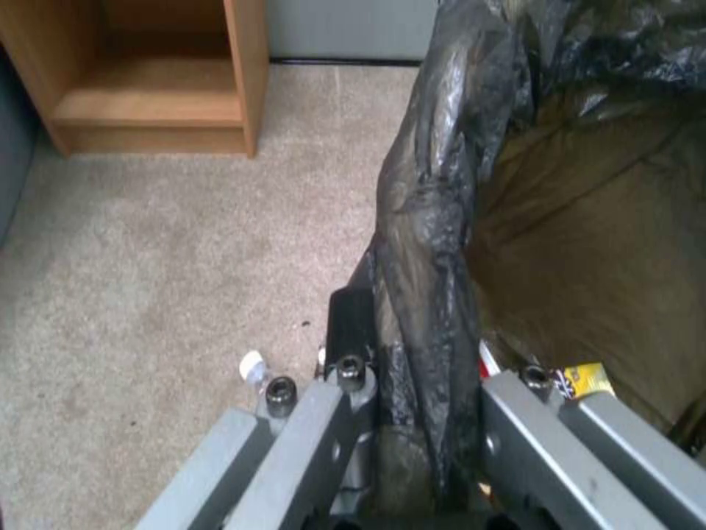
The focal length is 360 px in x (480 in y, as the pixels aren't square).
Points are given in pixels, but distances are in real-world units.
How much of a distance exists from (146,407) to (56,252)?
1.085ft

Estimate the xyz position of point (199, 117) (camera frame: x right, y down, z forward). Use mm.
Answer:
(-342, -246, 799)

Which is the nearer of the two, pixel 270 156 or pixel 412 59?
pixel 270 156

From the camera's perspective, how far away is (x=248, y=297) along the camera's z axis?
0.644 meters

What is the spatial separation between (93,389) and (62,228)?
30.2 centimetres

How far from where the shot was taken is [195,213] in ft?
2.442

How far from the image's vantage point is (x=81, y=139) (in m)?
0.798

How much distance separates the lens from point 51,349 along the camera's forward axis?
0.574 metres

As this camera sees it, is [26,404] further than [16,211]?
No

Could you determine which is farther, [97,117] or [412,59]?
[412,59]

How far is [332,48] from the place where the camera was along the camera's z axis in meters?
1.051

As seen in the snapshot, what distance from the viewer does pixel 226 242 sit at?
709 millimetres

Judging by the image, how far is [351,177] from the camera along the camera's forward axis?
2.681ft

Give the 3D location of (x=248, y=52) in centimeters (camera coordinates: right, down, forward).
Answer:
(-23.6, -35.9, 81.1)

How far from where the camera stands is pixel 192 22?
3.182 ft

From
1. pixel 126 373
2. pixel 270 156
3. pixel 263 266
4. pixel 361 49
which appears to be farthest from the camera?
pixel 361 49

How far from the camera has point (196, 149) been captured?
84.3 centimetres

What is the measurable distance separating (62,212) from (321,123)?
0.577m

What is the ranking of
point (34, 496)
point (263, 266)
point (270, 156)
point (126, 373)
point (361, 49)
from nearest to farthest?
point (34, 496) → point (126, 373) → point (263, 266) → point (270, 156) → point (361, 49)

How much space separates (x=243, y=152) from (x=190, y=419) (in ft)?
1.612

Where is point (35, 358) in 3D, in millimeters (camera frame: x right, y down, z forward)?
(-505, 111, 566)

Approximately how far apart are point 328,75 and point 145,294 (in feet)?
2.195

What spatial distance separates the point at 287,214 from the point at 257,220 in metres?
0.062
